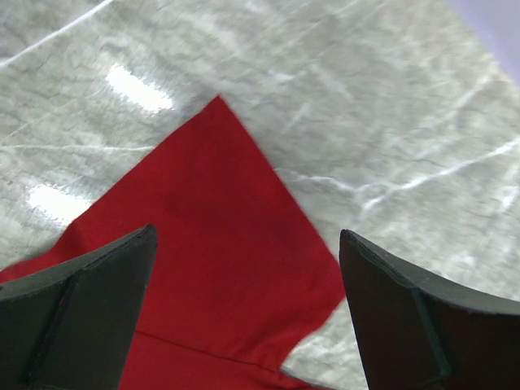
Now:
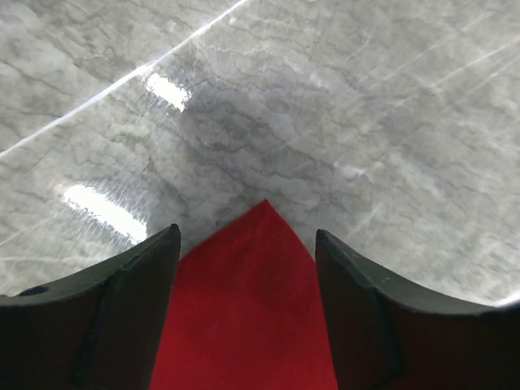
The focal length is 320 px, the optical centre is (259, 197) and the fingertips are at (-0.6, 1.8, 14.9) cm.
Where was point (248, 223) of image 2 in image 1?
[207, 116]
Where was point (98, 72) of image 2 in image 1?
out of view
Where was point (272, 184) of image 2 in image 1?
[223, 86]
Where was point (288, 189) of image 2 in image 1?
[236, 90]
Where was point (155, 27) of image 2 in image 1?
out of view
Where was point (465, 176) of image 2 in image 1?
[368, 83]
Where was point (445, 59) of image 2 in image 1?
out of view
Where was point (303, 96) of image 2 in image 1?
[242, 18]
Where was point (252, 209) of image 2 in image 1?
[209, 104]
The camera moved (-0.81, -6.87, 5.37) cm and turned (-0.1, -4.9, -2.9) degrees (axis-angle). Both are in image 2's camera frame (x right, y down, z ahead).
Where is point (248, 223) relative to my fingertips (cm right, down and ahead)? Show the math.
Same point in image 1: (207, 116)
Lens distortion: small
Without the rotation = (207, 116) rotated by (0.1, 4.9, 2.9) degrees = (239, 114)
Disparity in y = 114 - 223 = -109 px
Pixels from centre = 114 - 197 = -83 px
Depth = (focal length * move down - pixels from centre * move ahead) / disparity = (320 * (-6.87) - (-83) * 5.37) / (-109) = (-2198.4 - (-445.71)) / (-109) = -1752.69 / (-109) = 16.1 cm
Right of the camera = (x - centre x) * depth / focal length = (248 - 259) * 16.1 / 320 = -0.6 cm
Down from the camera = (y - centre y) * depth / focal length = (223 - 197) * 16.1 / 320 = 1.3 cm
From the fingertips = (right, down, depth) - fingertips = (-0.6, 1.3, 16.1) - (-0.6, 1.8, 14.9) = (0.0, -0.5, 1.2) cm
Between the fingers? maybe
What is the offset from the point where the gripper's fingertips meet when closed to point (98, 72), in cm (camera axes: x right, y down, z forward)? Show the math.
Same point in image 1: out of view, so can't triangulate
Depth by eye ≈ 13.8 cm
Right of the camera = (x - centre x) * depth / focal length = (98 - 259) * 13.8 / 320 = -6.9 cm
Down from the camera = (y - centre y) * depth / focal length = (72 - 197) * 13.8 / 320 = -5.4 cm
From the fingertips = (right, down, depth) - fingertips = (-6.9, -5.4, 13.8) - (-0.6, 1.8, 14.9) = (-6.3, -7.2, -1.1) cm
Between the fingers? no
